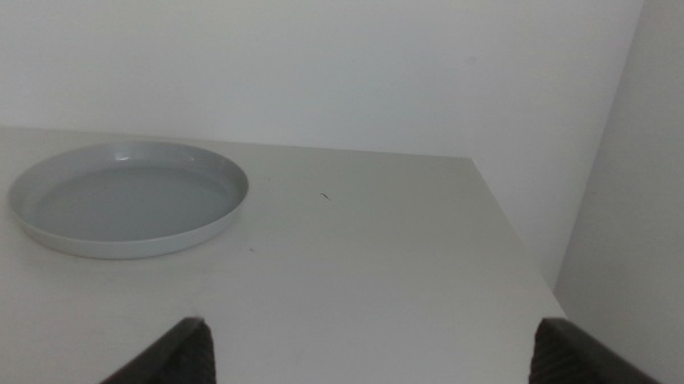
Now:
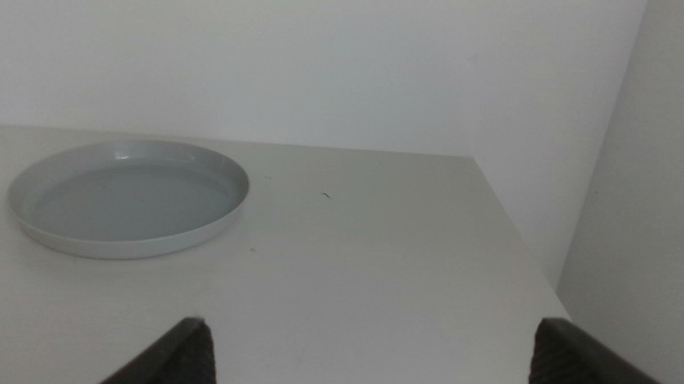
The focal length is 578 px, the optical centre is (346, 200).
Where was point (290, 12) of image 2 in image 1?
[289, 14]
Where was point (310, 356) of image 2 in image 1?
[309, 355]
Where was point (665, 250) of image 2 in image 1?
[662, 250]
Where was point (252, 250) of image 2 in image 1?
[252, 250]
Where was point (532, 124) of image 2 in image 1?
[530, 126]
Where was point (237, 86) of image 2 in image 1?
[237, 87]
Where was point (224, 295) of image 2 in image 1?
[224, 294]
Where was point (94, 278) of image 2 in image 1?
[94, 278]
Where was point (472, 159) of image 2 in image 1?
[470, 160]
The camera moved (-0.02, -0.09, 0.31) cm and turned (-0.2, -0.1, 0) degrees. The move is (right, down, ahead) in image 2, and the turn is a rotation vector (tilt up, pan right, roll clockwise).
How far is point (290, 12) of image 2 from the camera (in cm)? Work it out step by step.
Same point in image 1: (289, 14)
Lens distortion: small
Corrected for the turn = (289, 14) rotated by (0.2, 0.1, 0) degrees = (290, 12)
Disparity in x = 290 - 290 = 0 px, too small to triangulate
Depth ≈ 58.4 cm
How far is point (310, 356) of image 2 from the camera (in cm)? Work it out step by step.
Same point in image 1: (309, 355)
Lens distortion: small
Corrected for the turn = (309, 355) rotated by (0.2, 0.1, 0) degrees = (310, 353)
Disparity in y = 353 - 356 = -3 px, too small to triangulate
Depth ≈ 35.4 cm
